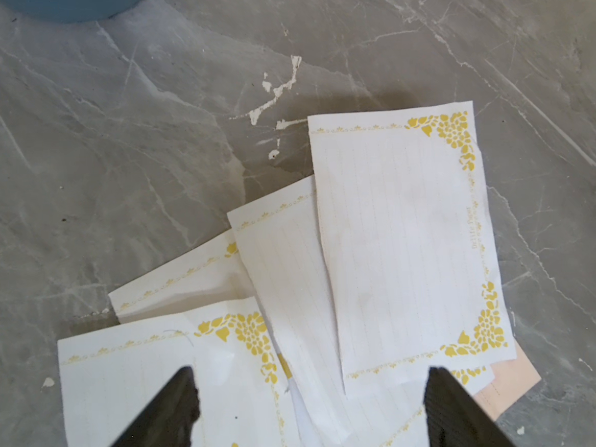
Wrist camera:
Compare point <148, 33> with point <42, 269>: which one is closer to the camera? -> Point <42, 269> is nearer the lens.
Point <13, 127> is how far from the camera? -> Close to 0.184 meters.
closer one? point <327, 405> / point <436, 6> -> The closer one is point <327, 405>.
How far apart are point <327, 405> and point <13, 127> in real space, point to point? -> That's roughly 0.217 meters.
